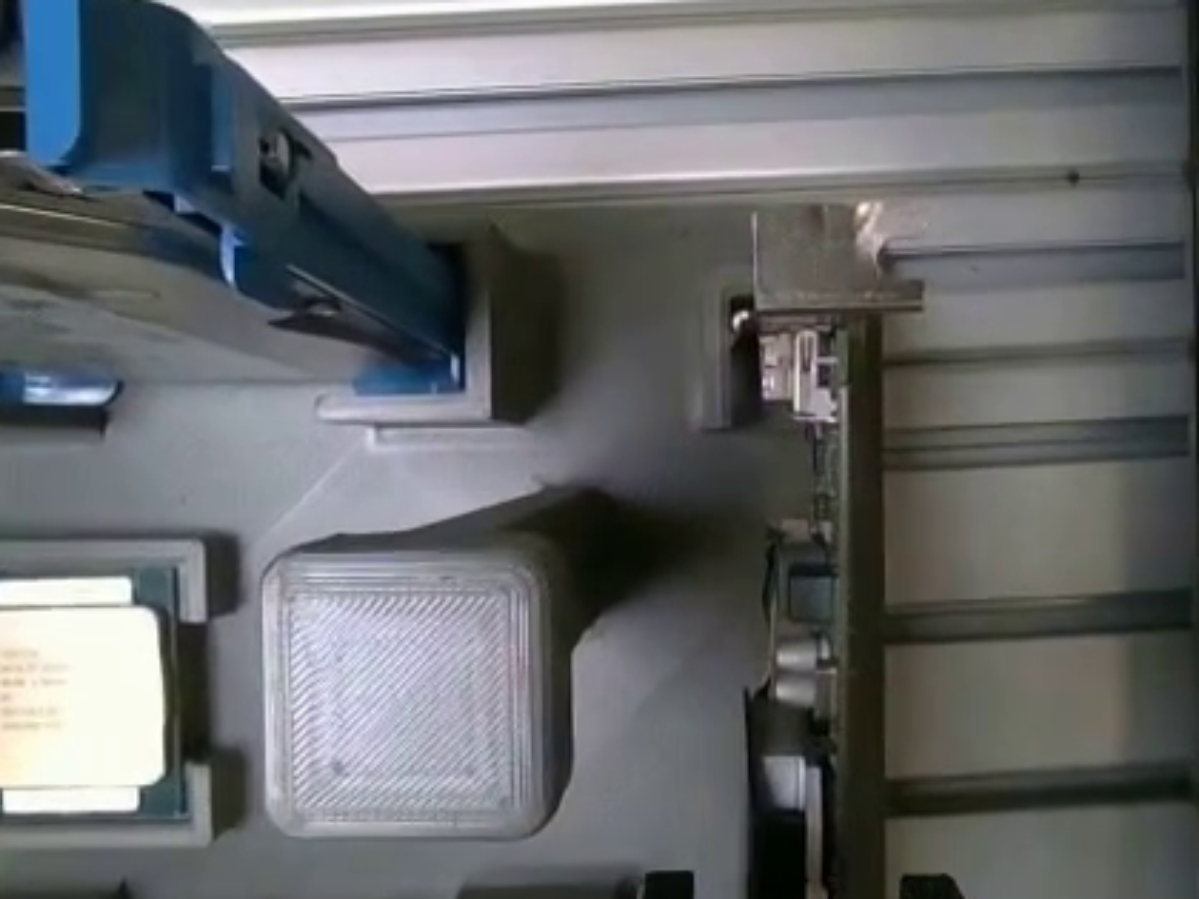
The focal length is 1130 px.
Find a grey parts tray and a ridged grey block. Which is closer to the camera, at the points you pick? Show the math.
Grey parts tray: at (626, 720), depth ≈ 24.6 cm
Ridged grey block: at (412, 686), depth ≈ 10.5 cm
Depths: 10.5 < 24.6
Answer: ridged grey block
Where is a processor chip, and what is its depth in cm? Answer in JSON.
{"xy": [64, 686], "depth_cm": 22.7}
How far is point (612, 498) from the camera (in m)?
0.24
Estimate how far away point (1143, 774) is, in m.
0.25
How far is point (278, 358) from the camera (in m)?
0.20
